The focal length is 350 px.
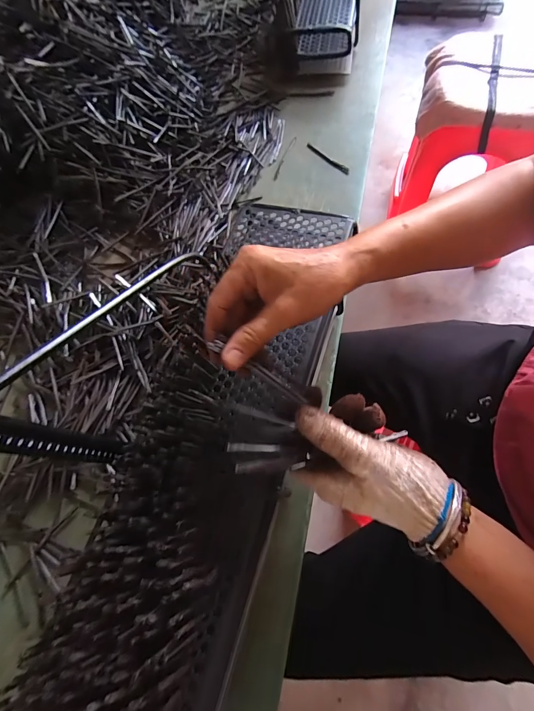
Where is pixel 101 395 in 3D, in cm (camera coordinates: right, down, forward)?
(-19.5, 4.6, 44.9)

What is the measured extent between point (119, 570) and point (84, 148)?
57.2 centimetres

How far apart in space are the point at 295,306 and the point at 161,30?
0.847 m

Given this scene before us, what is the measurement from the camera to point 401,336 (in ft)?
1.571

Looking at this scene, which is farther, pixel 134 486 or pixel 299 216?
pixel 299 216

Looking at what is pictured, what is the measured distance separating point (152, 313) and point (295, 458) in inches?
11.58

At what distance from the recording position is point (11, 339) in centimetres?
52.1

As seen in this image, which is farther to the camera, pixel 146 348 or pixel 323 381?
pixel 146 348

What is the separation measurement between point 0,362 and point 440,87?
102.5 centimetres

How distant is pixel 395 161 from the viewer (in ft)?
4.274

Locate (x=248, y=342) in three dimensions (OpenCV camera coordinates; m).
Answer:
(-0.011, -0.011, 0.248)

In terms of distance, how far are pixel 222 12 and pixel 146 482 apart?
3.192 ft

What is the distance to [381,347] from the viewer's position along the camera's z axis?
0.486m

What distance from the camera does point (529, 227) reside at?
0.952ft

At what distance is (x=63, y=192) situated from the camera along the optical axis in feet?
1.847

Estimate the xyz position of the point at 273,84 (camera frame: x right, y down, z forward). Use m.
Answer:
(0.017, -0.532, 0.648)

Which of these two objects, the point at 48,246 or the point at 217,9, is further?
the point at 217,9

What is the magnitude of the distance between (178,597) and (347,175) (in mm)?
560

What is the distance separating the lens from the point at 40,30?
1.773ft

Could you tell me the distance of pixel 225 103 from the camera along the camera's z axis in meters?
0.628

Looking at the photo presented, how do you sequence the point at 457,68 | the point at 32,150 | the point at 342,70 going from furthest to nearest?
the point at 457,68, the point at 342,70, the point at 32,150

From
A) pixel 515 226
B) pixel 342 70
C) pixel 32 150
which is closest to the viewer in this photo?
pixel 515 226

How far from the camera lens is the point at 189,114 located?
596 millimetres
